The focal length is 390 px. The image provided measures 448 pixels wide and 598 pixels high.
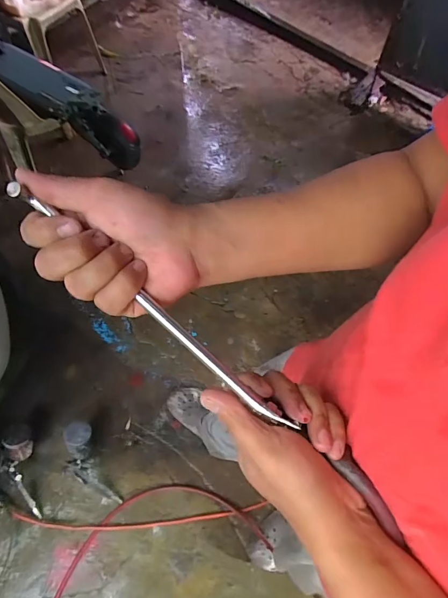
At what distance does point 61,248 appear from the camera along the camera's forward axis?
0.258 m

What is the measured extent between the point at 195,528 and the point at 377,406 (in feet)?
3.710

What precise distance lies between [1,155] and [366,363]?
184.1cm

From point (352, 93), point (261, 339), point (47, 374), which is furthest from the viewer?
point (352, 93)

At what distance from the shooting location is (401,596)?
24.2 centimetres

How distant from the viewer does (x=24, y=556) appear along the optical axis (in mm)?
1172

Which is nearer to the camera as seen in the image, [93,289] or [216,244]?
[93,289]

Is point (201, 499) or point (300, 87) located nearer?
point (201, 499)

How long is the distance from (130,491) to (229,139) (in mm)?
1780

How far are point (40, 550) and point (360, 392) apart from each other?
1300 millimetres

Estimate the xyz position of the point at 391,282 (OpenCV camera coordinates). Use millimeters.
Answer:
(123, -12, 287)

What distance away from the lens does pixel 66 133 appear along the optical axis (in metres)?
2.120

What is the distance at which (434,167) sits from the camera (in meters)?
0.342

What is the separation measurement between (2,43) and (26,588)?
2.042 metres

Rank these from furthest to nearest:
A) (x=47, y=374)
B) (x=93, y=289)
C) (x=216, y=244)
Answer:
(x=47, y=374)
(x=216, y=244)
(x=93, y=289)

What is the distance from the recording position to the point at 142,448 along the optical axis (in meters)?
1.323

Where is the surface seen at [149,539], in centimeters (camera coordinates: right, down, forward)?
(-22.7, 72.7, 118.6)

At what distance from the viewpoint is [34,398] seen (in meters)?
1.303

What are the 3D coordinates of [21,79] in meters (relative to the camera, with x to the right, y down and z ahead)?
(-0.838, -0.907, 1.616)

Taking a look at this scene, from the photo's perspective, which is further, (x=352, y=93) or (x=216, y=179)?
(x=352, y=93)

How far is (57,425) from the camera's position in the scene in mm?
1313

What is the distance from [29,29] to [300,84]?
155.4 cm

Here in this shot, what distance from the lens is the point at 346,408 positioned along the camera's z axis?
0.991ft
